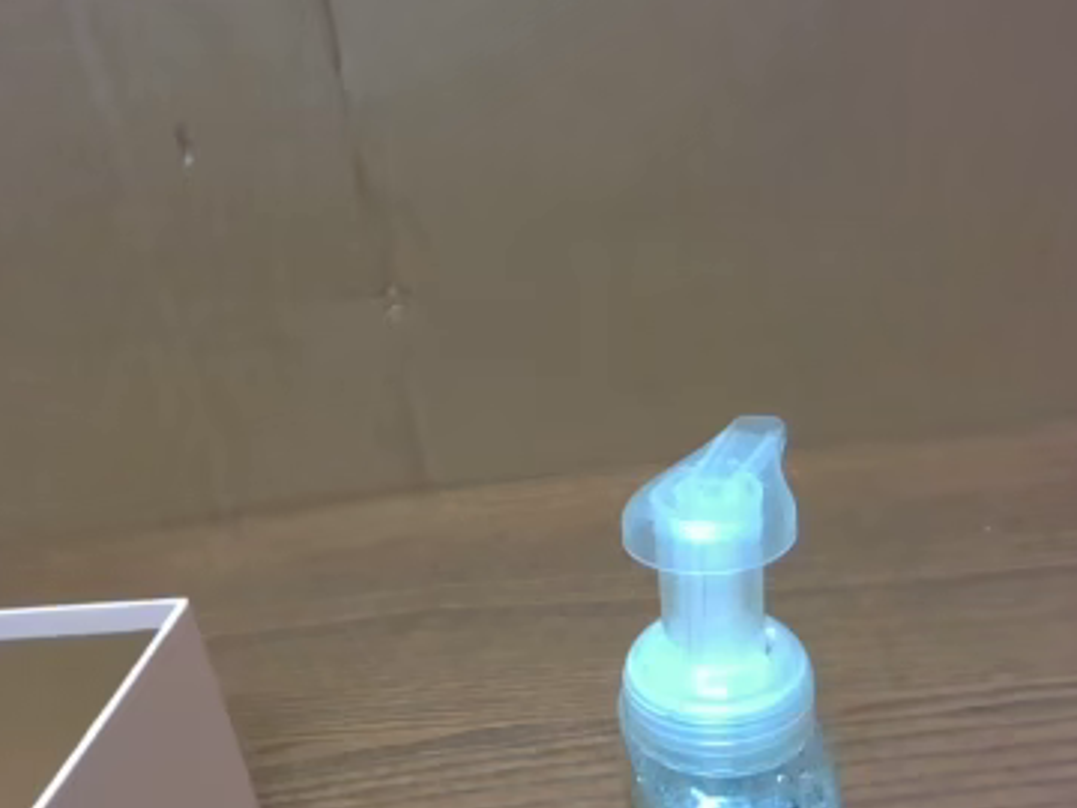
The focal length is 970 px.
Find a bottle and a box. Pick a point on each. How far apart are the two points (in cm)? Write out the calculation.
Bottle: pixel (734, 785), depth ≈ 20.3 cm
Box: pixel (25, 725), depth ≈ 38.3 cm
Offset across the image ≈ 22.5 cm
Depth offset = 38.3 − 20.3 = 18.0 cm
Distance = √(offset across the image² + depth offset²) = √(22.5² + 18.0²) = 28.8 cm
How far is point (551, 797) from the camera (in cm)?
36.8
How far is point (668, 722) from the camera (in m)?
0.207
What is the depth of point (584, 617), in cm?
47.5
